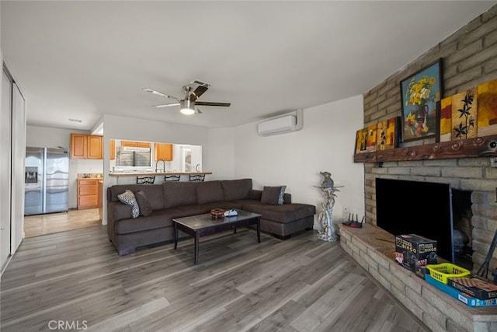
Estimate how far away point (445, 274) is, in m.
1.718
